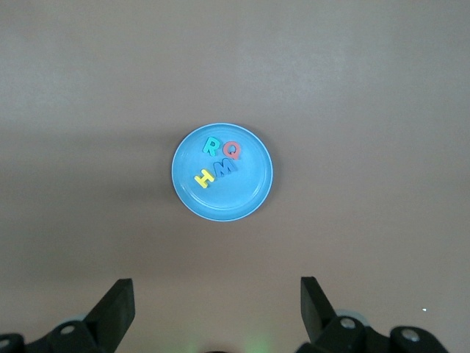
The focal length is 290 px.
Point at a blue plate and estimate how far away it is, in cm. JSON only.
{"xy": [225, 191], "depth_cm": 58.2}
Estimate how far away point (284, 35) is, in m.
0.51
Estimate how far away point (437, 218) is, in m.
0.59
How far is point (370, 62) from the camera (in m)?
0.52
